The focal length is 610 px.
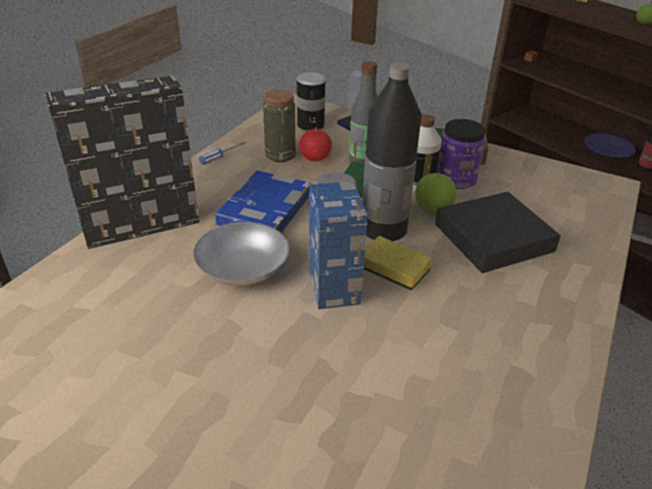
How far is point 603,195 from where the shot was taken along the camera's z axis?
1240 millimetres

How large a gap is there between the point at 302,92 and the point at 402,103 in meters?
0.472

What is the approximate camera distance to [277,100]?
122.7 cm

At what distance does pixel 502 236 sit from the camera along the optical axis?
1.052 metres

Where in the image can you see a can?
(310, 101)

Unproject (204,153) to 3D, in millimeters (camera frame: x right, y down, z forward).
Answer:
(-255, -191, 1293)

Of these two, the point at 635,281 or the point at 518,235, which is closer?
the point at 518,235

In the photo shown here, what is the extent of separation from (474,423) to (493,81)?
6.700 feet

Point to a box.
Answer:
(496, 231)

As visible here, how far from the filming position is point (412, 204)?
1.196m

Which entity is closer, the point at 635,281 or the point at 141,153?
the point at 141,153

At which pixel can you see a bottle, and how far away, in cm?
(391, 156), 98.9 cm

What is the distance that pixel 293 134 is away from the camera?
1286mm

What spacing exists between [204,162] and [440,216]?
1.671ft

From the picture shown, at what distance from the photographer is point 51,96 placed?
0.926 metres

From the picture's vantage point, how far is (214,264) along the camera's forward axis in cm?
102.5

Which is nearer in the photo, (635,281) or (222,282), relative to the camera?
(222,282)

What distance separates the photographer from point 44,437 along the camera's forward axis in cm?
76.6

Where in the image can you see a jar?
[279, 125]

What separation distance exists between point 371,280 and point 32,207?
2086 mm

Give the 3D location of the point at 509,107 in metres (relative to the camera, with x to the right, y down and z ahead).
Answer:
(0.743, -0.556, 2.417)
